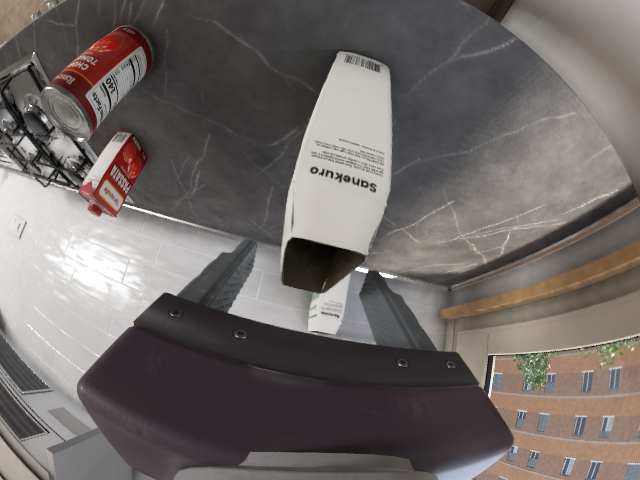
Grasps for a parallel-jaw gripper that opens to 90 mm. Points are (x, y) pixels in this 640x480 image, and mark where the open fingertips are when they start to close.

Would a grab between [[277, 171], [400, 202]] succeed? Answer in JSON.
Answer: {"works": true}

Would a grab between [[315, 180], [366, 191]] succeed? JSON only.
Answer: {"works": false, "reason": "too_narrow"}

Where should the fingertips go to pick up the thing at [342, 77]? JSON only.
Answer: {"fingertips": [[280, 150], [389, 213]]}

